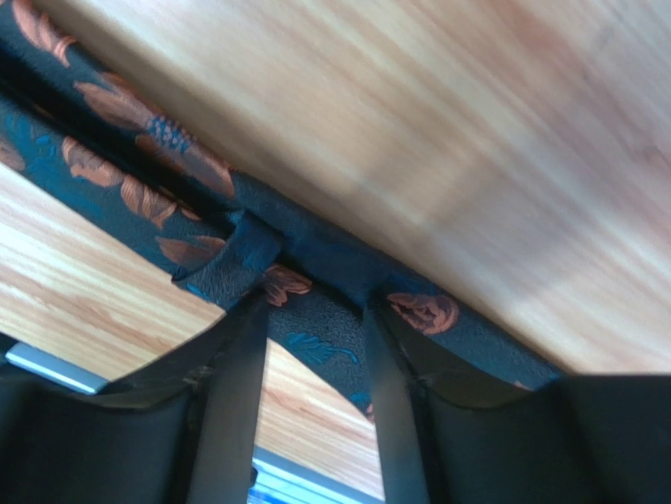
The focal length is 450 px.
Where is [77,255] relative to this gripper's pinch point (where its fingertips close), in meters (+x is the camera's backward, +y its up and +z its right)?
(-0.018, 0.015, -0.091)

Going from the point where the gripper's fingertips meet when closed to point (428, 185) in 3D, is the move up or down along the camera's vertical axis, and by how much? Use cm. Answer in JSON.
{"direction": "up", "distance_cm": 3.3}

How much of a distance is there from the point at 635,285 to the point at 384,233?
70 millimetres

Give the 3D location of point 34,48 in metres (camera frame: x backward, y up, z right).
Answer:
(-0.102, 0.048, -0.071)

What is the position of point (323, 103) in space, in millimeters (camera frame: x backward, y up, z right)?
(-103, 34, -3)

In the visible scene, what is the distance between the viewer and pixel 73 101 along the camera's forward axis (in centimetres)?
11.0

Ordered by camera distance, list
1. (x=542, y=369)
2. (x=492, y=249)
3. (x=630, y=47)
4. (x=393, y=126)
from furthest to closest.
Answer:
(x=542, y=369)
(x=492, y=249)
(x=393, y=126)
(x=630, y=47)

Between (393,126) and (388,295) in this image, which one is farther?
(388,295)

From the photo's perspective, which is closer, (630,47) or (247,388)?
(630,47)

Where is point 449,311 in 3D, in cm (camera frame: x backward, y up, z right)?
(-14.1, -1.8, 3.5)

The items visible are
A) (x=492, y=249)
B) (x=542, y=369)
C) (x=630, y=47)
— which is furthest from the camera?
(x=542, y=369)

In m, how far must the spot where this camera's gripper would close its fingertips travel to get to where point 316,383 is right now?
0.070

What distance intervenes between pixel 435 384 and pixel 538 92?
6.2 centimetres

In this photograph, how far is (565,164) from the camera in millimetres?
103

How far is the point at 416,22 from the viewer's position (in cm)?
8.7

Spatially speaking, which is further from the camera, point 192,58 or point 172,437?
point 192,58

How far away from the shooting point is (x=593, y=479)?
31 mm

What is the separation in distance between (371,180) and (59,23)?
82mm

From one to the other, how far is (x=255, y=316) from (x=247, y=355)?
0.056 feet

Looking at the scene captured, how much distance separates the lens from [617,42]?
84 mm

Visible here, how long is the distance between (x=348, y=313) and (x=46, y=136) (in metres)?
0.098

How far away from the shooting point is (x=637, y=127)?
0.094 m

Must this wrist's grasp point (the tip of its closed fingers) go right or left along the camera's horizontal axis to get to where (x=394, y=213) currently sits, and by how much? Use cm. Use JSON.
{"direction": "right", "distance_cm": 2.3}

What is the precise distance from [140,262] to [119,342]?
7.3cm

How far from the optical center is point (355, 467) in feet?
0.891

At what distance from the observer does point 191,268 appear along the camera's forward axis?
13.9cm

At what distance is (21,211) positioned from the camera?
0.506 ft
